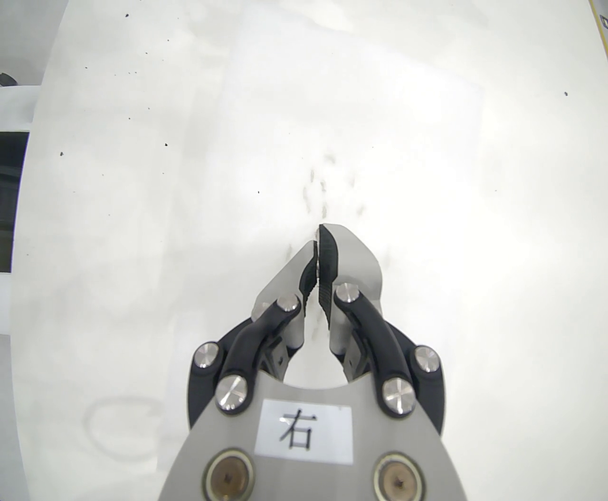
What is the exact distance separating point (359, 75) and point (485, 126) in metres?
0.116

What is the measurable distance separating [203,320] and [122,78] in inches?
8.46

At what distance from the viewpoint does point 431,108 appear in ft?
0.604

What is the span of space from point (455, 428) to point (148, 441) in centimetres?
23.9

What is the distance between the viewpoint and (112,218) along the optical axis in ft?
0.551

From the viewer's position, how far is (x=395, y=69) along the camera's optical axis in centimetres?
18.5

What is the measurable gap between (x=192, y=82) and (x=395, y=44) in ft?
0.579

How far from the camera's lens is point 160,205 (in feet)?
0.555

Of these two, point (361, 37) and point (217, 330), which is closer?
point (217, 330)

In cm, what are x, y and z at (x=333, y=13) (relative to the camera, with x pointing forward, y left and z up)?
(18.7, -2.3, 20.0)

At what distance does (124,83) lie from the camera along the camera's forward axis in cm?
17.7

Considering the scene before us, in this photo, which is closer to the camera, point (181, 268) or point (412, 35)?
point (181, 268)

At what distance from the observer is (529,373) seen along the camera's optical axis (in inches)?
6.82

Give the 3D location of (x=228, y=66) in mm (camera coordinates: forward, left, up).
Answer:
(180, 64, 145)

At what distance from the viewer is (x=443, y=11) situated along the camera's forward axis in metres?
0.193

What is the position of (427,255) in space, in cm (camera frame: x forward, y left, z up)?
(17.4, -9.4, -1.2)

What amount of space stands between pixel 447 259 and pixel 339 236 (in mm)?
132

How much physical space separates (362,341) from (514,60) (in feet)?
0.978

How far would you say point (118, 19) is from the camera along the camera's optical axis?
181mm

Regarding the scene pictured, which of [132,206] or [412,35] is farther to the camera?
[412,35]

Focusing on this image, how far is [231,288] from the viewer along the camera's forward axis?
16.5 cm
